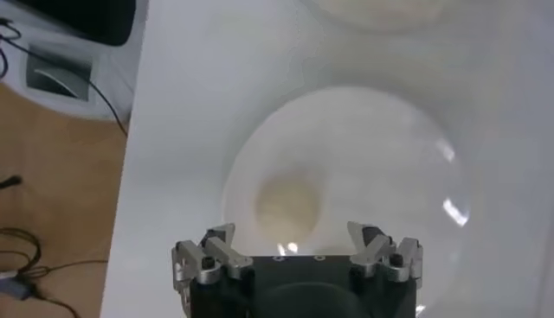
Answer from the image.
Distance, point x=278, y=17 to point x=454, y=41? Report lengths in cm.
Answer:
approximately 23.8 centimetres
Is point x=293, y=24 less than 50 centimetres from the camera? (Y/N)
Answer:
Y
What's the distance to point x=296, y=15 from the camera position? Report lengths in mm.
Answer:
approximately 355 millimetres
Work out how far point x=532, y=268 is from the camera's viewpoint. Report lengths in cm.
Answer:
approximately 40.4 centimetres
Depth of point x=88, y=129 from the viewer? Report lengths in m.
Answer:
approximately 1.075 metres
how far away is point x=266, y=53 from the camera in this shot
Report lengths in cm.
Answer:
approximately 35.3 centimetres
